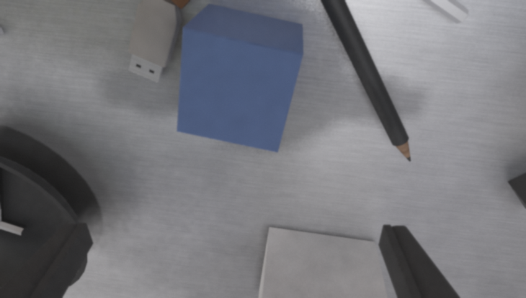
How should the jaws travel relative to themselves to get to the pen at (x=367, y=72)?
About 5.2 cm right, 3.0 cm up and 6.4 cm forward.
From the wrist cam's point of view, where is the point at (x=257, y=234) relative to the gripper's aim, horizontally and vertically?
That's 0.4 cm right and 8.0 cm down.
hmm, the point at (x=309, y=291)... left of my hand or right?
I'd say right.
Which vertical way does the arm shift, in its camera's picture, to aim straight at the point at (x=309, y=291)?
Down in the wrist-cam view.
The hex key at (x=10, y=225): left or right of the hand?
Going by the photo, left.
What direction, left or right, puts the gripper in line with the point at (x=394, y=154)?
Pretty sure it's right.
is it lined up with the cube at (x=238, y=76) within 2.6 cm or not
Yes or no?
No.
